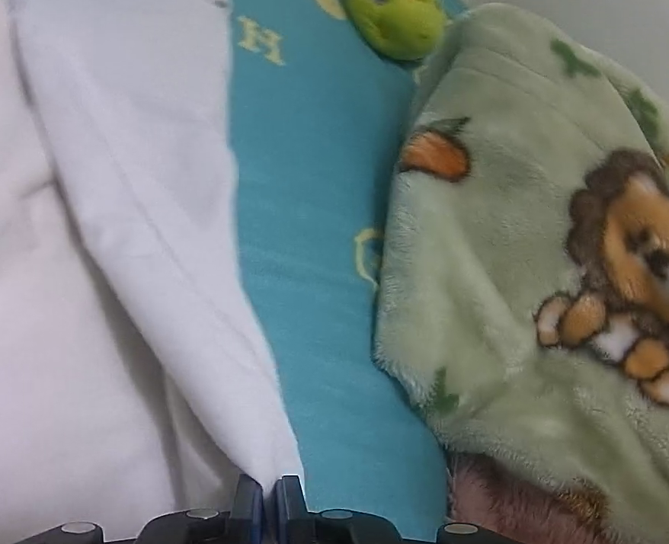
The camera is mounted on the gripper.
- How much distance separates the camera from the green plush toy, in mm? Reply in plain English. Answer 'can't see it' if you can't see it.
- The distance from the camera to the green plush toy is 600 mm.
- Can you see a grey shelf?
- no
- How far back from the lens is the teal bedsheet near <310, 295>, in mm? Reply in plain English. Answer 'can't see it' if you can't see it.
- The scene depth at the teal bedsheet near <310, 295> is 313 mm.
